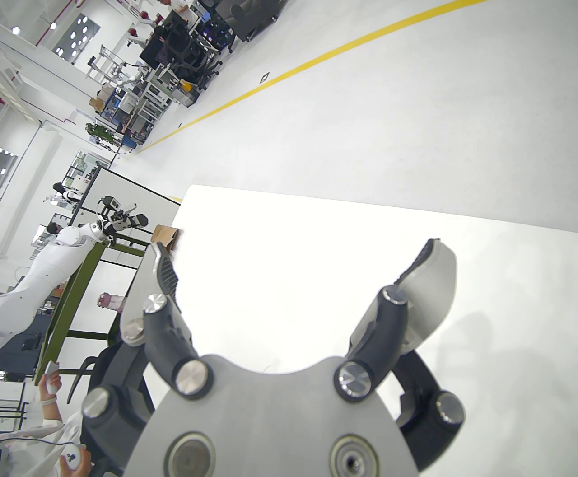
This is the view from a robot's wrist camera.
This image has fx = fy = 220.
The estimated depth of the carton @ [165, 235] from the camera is 0.73 meters.
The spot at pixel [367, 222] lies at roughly 0.31 meters from the camera.
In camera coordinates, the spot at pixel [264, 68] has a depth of 2.44 meters.
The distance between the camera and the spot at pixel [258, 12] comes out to 2.52 meters.
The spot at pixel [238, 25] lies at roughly 2.59 meters from the camera.
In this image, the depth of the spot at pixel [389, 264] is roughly 0.27 meters.
